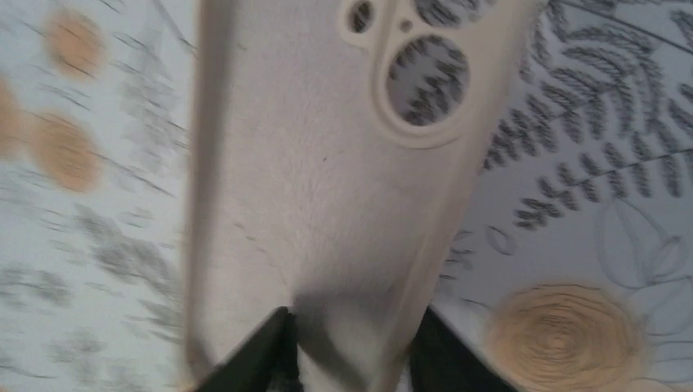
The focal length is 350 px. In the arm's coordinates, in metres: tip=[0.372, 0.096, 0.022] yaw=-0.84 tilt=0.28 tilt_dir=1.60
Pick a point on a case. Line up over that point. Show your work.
Case: pixel (327, 164)
Going straight down, the gripper lands at: (361, 307)
Offset right in the image ≈ -0.010 m
Offset up in the image ≈ 0.041 m
Image right, in the arm's axes = (cos(yaw), sin(yaw)) = (cos(-0.84), sin(-0.84)) = (0.667, -0.745)
Image up, in the arm's axes = (-sin(yaw), cos(yaw)) = (0.745, 0.667)
Move = offset right × image right + offset up × image up = -0.010 × (0.667, -0.745) + 0.041 × (0.745, 0.667) = (0.024, 0.035) m
New position = tip + move = (0.372, 0.096) + (0.024, 0.035) = (0.396, 0.131) m
Distance to move = √(0.024² + 0.035²) = 0.042 m
Lined up before moving (within 0.02 m)? 0.042 ≥ 0.02, so no
